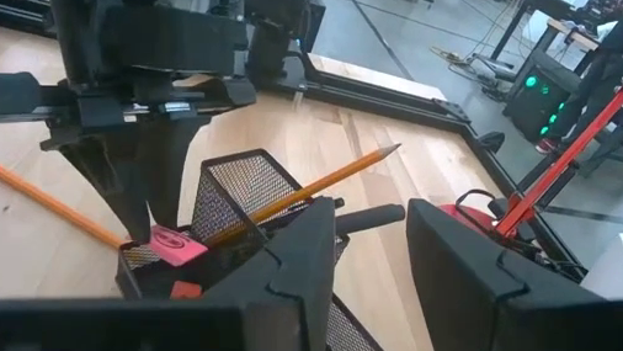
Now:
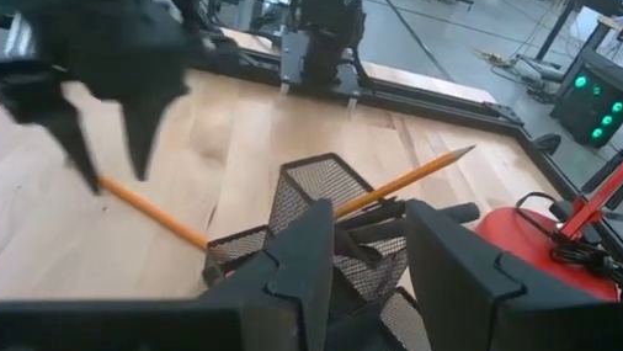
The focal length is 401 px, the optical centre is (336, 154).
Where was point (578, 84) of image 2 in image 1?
[528, 84]
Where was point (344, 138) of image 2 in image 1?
[286, 133]
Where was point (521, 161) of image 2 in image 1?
[466, 159]
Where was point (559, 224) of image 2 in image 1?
[495, 222]
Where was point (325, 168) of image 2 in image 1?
[253, 165]
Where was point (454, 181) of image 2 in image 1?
[399, 179]
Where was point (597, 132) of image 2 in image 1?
[545, 130]
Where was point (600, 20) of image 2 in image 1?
[550, 23]
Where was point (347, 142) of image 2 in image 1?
[289, 137]
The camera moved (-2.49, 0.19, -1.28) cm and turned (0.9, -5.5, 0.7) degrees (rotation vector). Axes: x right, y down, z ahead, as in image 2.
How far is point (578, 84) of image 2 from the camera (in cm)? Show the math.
Match in image 1: (528, 84)
Lens distortion: small
Without the rotation = (528, 84) rotated by (-0.9, 5.5, -0.7) degrees = (576, 84)
Shift in x = 576 − 578 = -2 px, too small to triangulate
Estimated depth ≈ 331.8 cm
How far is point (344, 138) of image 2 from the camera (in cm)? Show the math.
Match in image 1: (286, 133)
Lens distortion: small
Without the rotation = (286, 133) rotated by (-0.9, 5.5, -0.7) degrees = (325, 140)
Shift in x = 325 − 344 = -19 px
Pixels from centre = 325 − 336 = -11 px
Depth = (focal length × move right − pixels from centre × move ahead) / shift = (401 × (-2.49) − (-11) × (-1.28)) / (-19) = (-998.49 − 14.08) / (-19) = -1012.57 / (-19) = 53.3 cm
